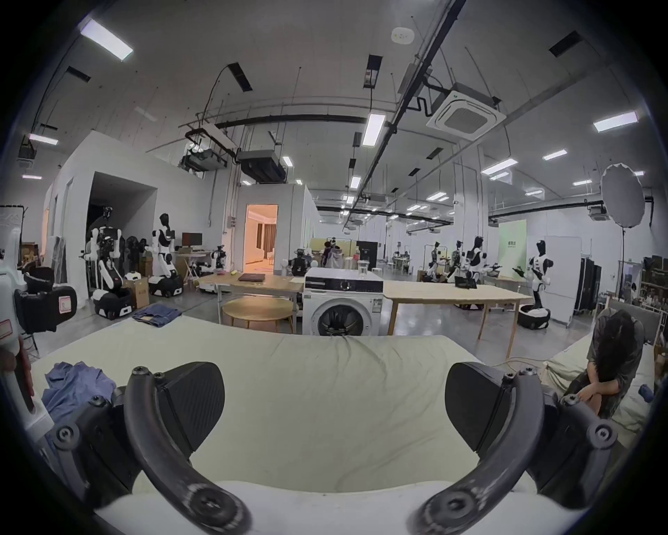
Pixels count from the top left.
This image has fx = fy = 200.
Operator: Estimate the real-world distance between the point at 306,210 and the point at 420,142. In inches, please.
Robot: approx 191.2 inches
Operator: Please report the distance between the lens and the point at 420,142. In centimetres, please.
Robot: The point at 420,142 sits about 574.6 centimetres away.
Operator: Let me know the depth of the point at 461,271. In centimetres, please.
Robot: Close to 451.7 centimetres.
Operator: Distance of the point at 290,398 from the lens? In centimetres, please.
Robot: It's about 53.6 centimetres away.
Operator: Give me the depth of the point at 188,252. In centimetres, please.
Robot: 406.3 centimetres from the camera.
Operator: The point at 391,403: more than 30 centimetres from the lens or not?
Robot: yes
